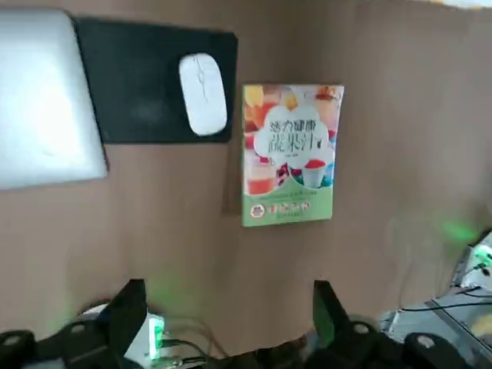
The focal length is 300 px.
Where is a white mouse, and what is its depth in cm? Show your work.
Pixel: (201, 77)
Edges: (195, 53), (212, 134)
Span in the image = sqrt((212 - 195)**2 + (134 - 53)**2) = 83 px
Physical span ~ 11.5 cm
Depth = focal length * physical span / span in the image = 300 * 11.5 / 83 = 41.6 cm
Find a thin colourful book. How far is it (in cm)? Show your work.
Pixel: (289, 119)
Edges: (292, 85), (292, 221)
Span in the image = 221 - 85 = 136 px
Physical span ~ 23.8 cm
Depth = focal length * physical span / span in the image = 300 * 23.8 / 136 = 52.5 cm
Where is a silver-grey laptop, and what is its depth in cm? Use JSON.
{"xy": [50, 140], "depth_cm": 40.0}
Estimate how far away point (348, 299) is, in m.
0.784
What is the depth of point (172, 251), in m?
0.546
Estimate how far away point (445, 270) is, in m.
0.877
